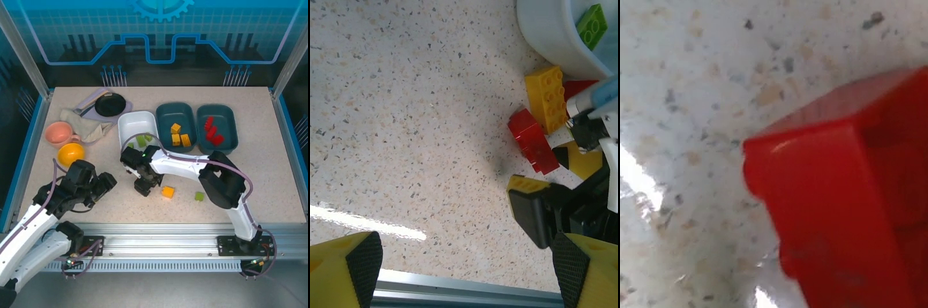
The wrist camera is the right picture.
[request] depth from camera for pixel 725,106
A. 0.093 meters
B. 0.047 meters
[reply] A
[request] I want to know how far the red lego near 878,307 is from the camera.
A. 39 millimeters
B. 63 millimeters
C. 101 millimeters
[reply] B
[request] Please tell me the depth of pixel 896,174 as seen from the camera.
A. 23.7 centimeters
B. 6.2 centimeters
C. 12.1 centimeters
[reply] B
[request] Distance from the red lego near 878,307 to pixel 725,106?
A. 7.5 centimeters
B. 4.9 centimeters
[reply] B
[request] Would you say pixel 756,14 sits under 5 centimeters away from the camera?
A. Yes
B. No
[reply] B
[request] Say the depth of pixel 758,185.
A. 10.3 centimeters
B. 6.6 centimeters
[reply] B
